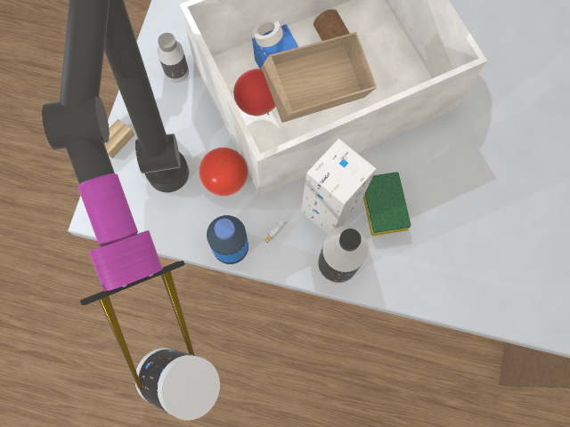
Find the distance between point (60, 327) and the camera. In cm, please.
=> 174
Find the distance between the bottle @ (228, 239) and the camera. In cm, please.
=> 89
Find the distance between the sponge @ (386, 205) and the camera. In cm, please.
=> 100
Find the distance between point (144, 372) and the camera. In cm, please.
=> 70
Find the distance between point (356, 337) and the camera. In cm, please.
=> 174
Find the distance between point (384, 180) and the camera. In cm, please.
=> 101
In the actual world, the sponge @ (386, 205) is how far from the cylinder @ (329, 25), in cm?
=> 35
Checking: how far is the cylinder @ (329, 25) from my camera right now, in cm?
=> 107
